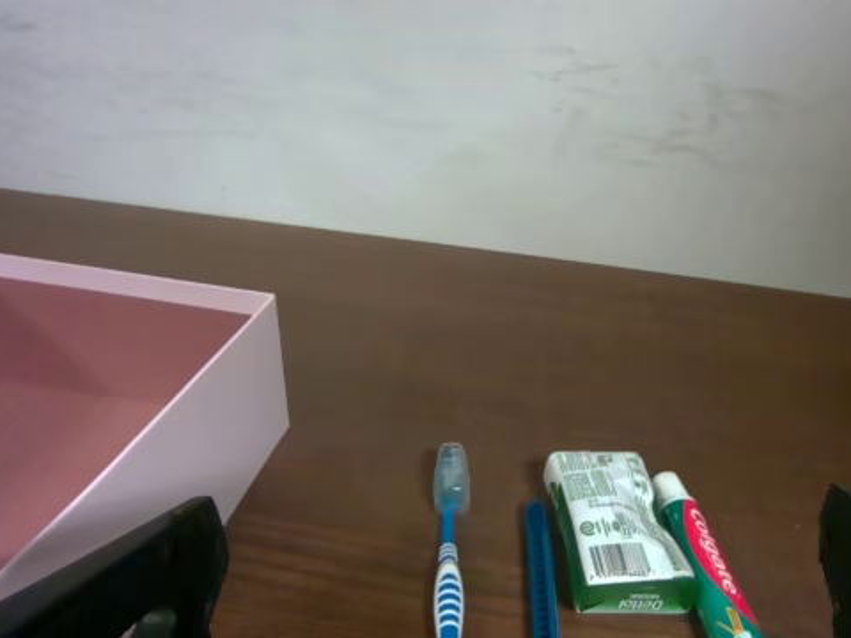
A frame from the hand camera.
tool-frame up/down offset to the blue comb at column 538, row 541: Down: 151 mm
tool-frame up/down offset to the toothpaste tube at column 720, row 603: Down: 151 mm
fingertip-to-blue comb at column 538, row 541 lateral offset: Right: 18 mm
the toothpaste tube at column 720, row 603 left/right of gripper: Right
